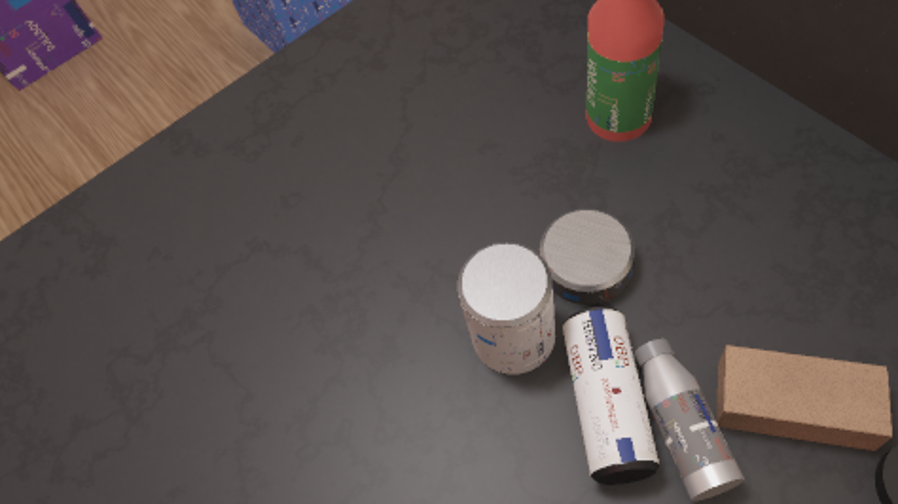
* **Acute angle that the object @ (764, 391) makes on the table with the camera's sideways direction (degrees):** 12°
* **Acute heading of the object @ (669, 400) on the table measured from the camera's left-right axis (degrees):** 74°
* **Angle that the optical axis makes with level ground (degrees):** 60°
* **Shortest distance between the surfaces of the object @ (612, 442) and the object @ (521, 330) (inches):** 0.3in
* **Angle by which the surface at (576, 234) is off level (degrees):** 0°
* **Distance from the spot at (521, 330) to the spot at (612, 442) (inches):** 4.2in
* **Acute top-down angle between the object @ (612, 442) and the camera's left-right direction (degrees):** 84°
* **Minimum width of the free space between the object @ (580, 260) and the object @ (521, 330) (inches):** 0.7in
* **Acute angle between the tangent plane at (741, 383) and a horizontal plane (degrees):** 0°
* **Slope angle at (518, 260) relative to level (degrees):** 0°
